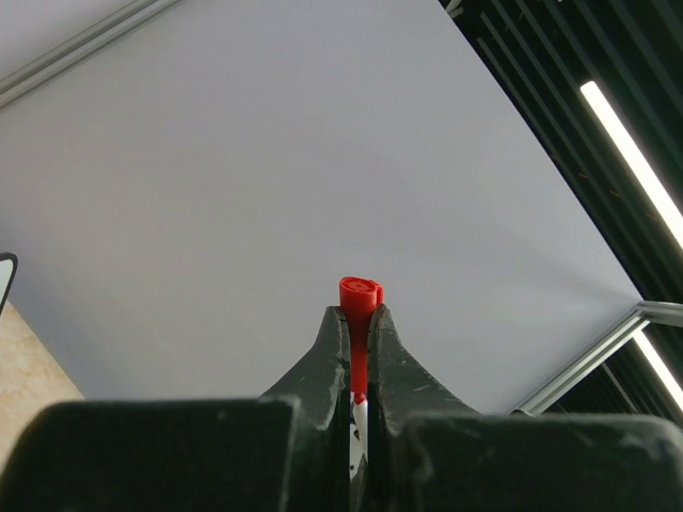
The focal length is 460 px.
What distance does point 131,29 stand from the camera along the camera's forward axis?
32.95 inches

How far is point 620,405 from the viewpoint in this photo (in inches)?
147.47

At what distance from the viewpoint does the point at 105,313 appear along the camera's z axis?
81.8cm

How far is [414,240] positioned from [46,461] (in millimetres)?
867

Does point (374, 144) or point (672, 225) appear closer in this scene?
point (374, 144)

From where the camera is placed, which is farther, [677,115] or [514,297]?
[677,115]

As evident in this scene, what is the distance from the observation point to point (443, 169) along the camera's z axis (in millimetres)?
892

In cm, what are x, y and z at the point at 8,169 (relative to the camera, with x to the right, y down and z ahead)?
(-57.4, -15.0, 81.0)

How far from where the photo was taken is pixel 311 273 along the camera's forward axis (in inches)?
33.88

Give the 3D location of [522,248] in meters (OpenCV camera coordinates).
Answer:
(0.363, -0.016, 0.907)

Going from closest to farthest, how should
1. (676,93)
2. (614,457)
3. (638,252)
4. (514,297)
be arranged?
1. (614,457)
2. (514,297)
3. (676,93)
4. (638,252)

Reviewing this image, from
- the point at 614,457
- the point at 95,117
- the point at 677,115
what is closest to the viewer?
the point at 614,457

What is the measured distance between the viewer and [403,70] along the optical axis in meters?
0.887

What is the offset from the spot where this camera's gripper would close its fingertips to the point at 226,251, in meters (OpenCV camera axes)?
(-0.214, -0.028, 0.697)

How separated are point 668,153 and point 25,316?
2.653 meters

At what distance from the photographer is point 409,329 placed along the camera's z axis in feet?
2.883

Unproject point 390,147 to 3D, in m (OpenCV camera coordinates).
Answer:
(0.094, -0.207, 0.882)

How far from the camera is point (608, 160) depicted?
257.1cm

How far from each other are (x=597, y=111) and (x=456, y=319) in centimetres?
200.8

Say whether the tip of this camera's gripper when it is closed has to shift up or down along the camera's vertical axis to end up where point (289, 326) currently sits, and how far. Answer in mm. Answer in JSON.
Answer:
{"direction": "down", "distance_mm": 111}

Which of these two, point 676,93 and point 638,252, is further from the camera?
point 638,252

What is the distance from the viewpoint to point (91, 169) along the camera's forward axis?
2.708ft

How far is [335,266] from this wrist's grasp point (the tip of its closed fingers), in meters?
0.717

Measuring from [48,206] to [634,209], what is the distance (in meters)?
2.855

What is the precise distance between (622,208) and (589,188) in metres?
0.243

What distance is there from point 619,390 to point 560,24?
293.6 centimetres

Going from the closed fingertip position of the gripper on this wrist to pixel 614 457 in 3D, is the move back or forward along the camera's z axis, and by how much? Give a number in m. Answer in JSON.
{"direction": "back", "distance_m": 0.117}
